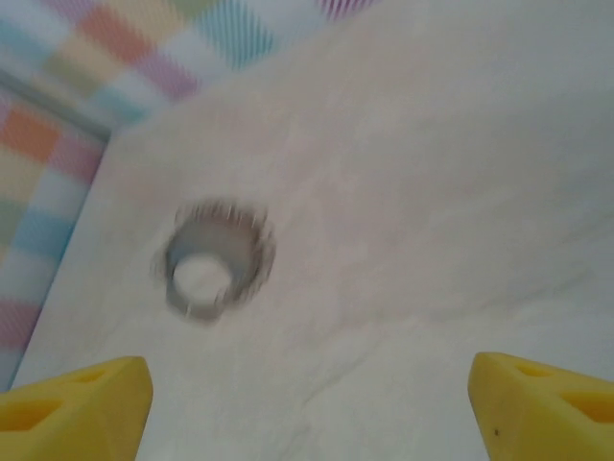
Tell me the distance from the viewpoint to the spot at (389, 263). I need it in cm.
The camera is separated from the spot at (389, 263) by 27.4 cm.
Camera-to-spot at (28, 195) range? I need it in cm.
Measured from the camera, the spot at (28, 195) is 72.6 cm away.
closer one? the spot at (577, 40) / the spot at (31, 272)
Of the spot at (31, 272) and the spot at (577, 40), the one nearer the lens is the spot at (577, 40).
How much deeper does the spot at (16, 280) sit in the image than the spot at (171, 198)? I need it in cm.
Subtracting the depth of the spot at (171, 198) from that of the spot at (16, 280) gives 17.8 cm.
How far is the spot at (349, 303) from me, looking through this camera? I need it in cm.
By my estimate, the spot at (349, 303) is 28.3 cm from the camera.
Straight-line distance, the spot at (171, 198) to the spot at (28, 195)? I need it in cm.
A string stretched from the spot at (171, 198) to the spot at (28, 195) would measure 40.7 cm.
